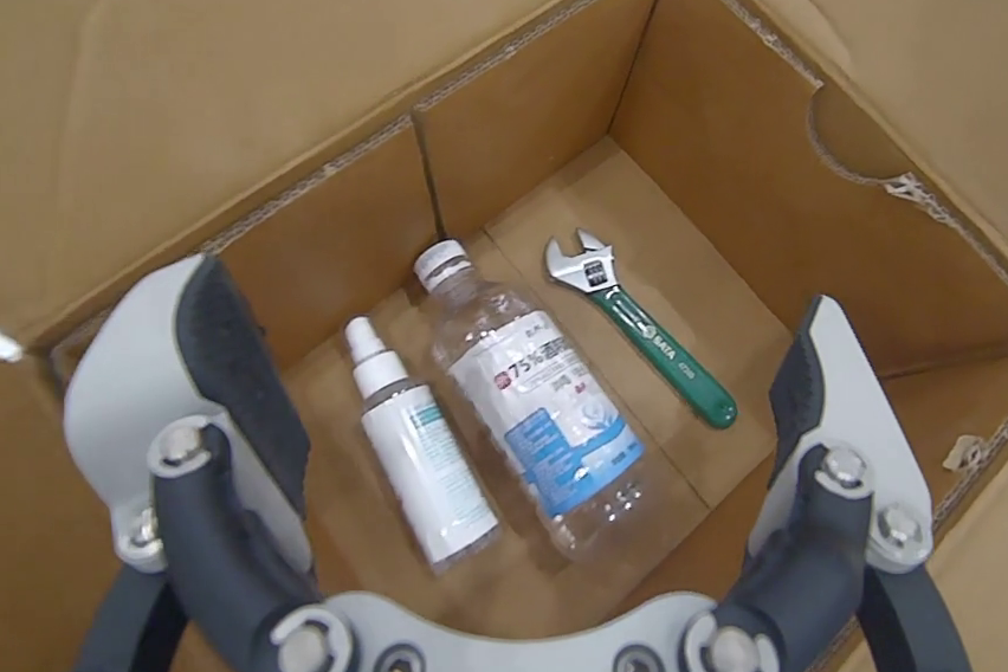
Between the green-handled adjustable wrench at pixel (590, 270) and the small spray bottle at pixel (448, 514), the one more in the foreground is the small spray bottle.
From the look of it, the blue label at pixel (564, 475) is 0.262 meters from the camera.
The maximum extent of the small spray bottle at pixel (448, 514) is roughly 0.136 meters.
Side to side, the width of the small spray bottle at pixel (448, 514) is about 0.038 meters.
